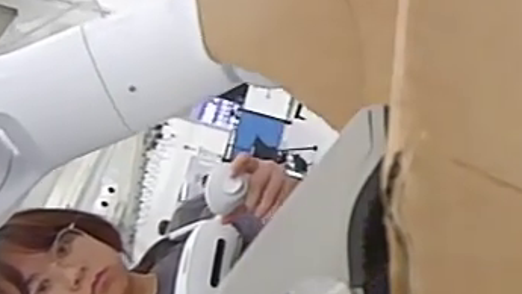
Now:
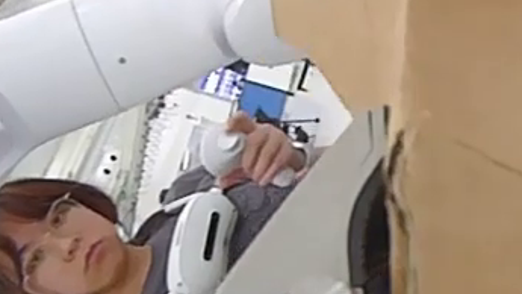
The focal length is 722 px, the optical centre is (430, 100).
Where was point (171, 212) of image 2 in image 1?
[176, 240]
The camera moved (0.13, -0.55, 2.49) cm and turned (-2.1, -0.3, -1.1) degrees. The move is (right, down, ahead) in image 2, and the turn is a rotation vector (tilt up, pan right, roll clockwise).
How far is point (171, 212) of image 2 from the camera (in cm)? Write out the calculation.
In image 1: (176, 240)
Lens distortion: small
With the camera's turn undone = (176, 240) rotated by (2.1, 0.3, 1.1) degrees = (179, 208)
Shift in x = 179 − 171 = 8 px, too small to triangulate
Depth by eye ≈ 105.4 cm
